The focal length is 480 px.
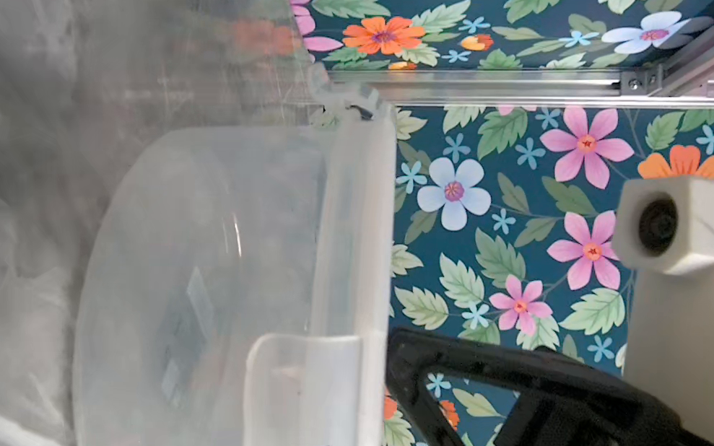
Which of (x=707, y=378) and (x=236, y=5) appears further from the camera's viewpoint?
(x=236, y=5)

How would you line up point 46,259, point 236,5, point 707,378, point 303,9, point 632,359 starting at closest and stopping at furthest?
1. point 46,259
2. point 707,378
3. point 632,359
4. point 236,5
5. point 303,9

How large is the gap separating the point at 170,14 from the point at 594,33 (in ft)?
1.526

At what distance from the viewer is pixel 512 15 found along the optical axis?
475 millimetres

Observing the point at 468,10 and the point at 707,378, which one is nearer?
the point at 707,378

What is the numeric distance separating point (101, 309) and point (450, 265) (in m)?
0.523

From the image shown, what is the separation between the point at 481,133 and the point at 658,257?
19.02 inches

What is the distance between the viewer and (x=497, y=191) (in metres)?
0.626

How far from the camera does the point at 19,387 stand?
0.110 metres

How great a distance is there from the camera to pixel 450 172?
629 mm

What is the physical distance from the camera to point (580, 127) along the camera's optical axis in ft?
2.050

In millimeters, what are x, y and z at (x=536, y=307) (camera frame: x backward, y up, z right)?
(-620, -98, 216)

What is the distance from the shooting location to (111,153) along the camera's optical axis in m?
0.143

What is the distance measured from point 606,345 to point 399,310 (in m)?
0.248

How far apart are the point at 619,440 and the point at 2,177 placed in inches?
6.72

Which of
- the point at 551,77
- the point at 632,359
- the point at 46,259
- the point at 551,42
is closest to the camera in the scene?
the point at 46,259

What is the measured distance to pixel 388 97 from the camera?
611mm

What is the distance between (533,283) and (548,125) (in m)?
0.185

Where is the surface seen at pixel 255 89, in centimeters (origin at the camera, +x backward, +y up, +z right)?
(-28.8, 7.5, -6.3)

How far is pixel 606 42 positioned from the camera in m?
0.527

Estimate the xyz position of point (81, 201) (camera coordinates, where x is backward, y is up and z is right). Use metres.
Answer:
(-0.129, 0.006, -0.078)

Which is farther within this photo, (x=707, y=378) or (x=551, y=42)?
(x=551, y=42)

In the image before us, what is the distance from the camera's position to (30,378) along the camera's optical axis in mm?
113
